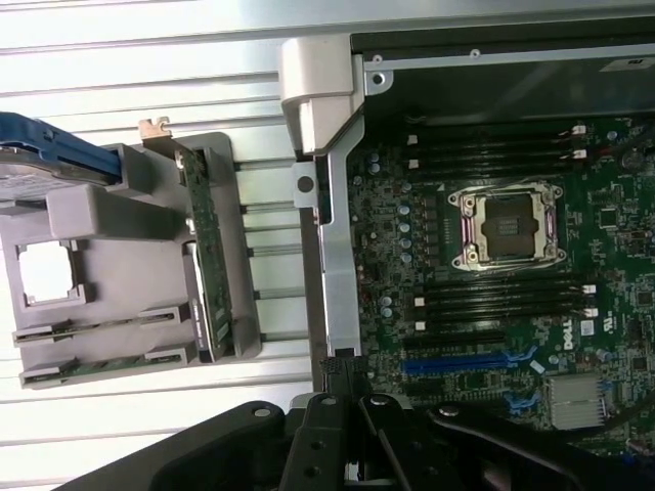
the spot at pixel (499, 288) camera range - 14 inches
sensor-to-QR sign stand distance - QR sign stand not found
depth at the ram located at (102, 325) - 14 inches
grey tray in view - yes
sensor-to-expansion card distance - 12 inches
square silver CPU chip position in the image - (46, 270)
